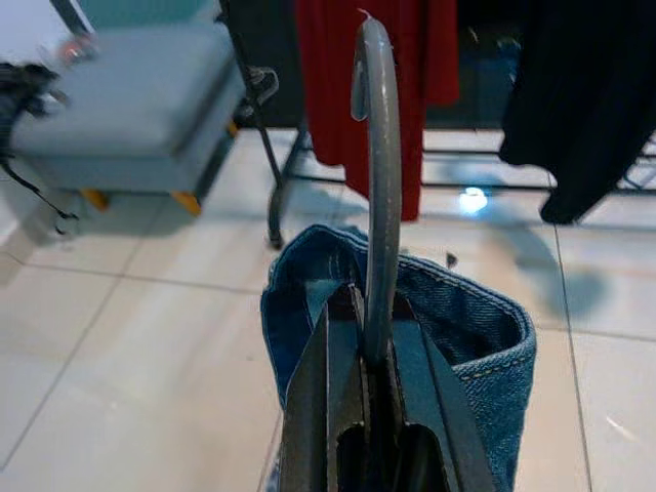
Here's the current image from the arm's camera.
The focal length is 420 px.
How far off is the point at (625, 315) from whoever took this picture?
A. 94 inches
B. 56 inches
C. 33 inches

C. 33 inches

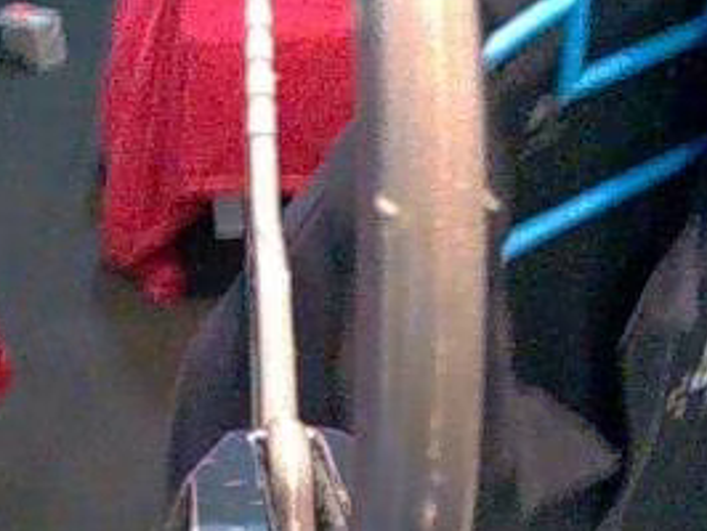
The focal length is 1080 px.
How far off is the point at (703, 227) from whoever took this picture?
A. 17 inches
B. 6 inches
C. 10 inches

A. 17 inches

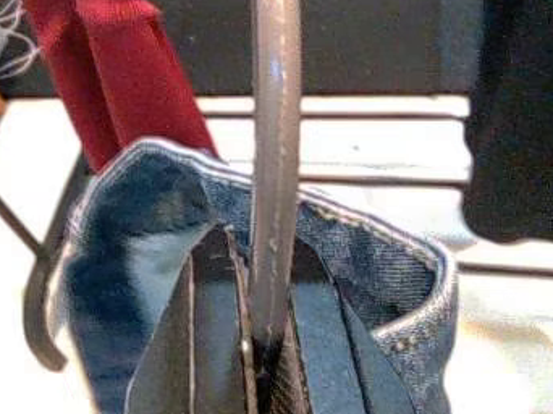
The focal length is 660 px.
How far off is the point at (366, 372) from whoever took this picture?
A. 3 inches
B. 8 inches
C. 5 inches
D. 2 inches

A. 3 inches

